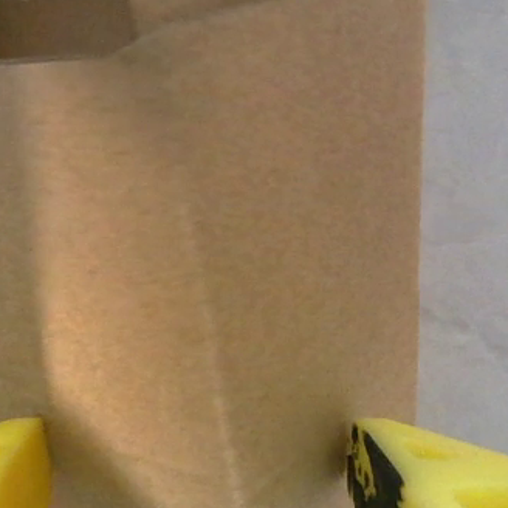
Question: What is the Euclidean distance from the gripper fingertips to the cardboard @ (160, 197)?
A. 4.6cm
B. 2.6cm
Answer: A.

